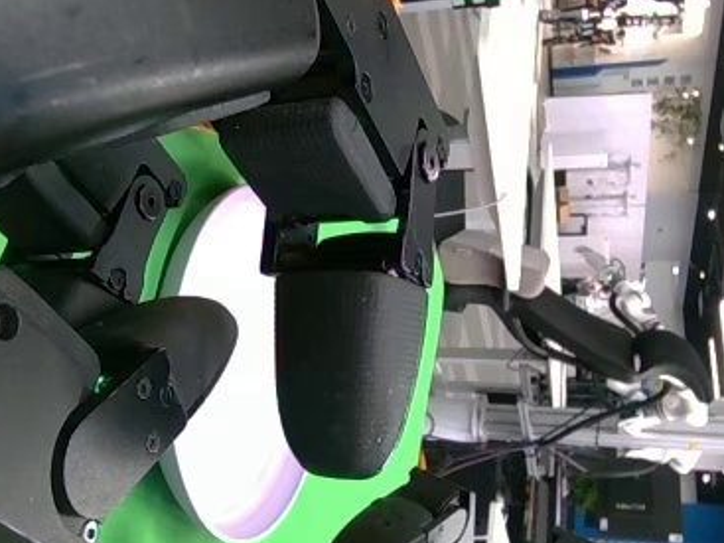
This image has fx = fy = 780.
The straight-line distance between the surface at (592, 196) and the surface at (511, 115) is 4.4m.
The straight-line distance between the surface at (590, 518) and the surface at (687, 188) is 3.0m.
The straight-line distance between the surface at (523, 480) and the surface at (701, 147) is 3.0m.
